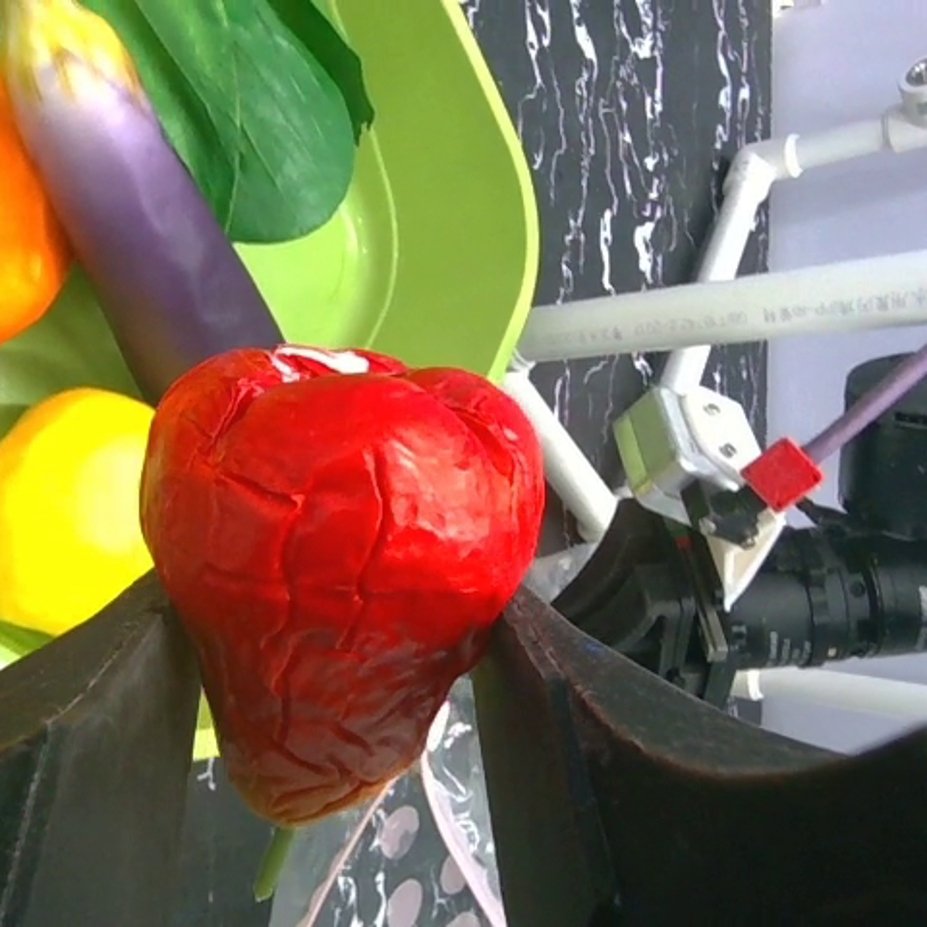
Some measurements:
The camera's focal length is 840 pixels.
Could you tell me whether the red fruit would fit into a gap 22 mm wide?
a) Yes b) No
b) No

